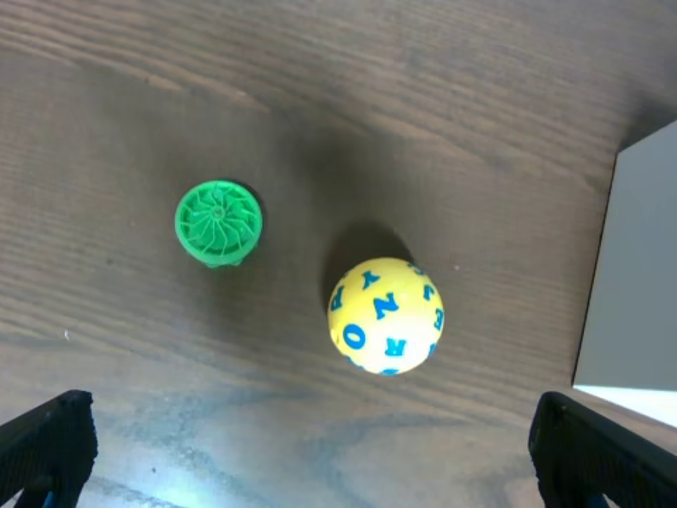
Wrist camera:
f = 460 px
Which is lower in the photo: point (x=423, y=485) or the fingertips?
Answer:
In the photo, point (x=423, y=485) appears lower than the fingertips.
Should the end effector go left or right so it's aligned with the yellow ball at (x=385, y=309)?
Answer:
Going by the photo, right.
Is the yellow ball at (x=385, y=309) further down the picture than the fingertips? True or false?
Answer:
False.
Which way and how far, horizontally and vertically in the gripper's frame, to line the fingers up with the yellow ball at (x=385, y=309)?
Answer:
Move 41 mm right and 58 mm down.
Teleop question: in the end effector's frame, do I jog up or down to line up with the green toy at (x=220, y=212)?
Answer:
Go down.
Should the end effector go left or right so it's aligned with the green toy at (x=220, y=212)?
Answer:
Going by the photo, left.
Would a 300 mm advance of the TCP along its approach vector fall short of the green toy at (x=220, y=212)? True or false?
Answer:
false
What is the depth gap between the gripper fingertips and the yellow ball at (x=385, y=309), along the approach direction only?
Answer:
130 mm more.
